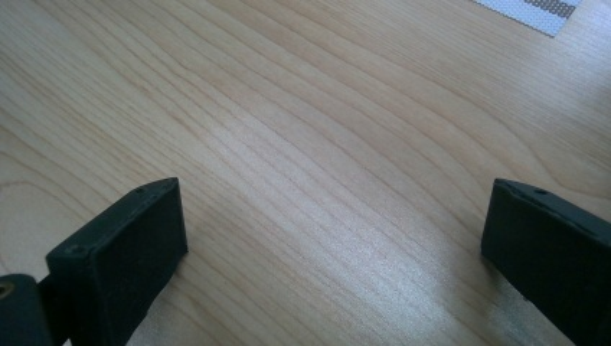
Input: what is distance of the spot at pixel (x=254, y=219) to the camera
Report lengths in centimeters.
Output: 10.3 cm
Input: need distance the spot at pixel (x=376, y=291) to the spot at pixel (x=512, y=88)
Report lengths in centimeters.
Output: 9.9 cm
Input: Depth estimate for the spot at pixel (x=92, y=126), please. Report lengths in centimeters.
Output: 11.9 cm
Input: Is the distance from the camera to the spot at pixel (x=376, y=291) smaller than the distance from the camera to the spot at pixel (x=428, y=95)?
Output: yes
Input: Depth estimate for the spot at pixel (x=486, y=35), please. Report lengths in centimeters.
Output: 14.0 cm
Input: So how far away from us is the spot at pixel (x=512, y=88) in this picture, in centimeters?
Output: 12.6 cm
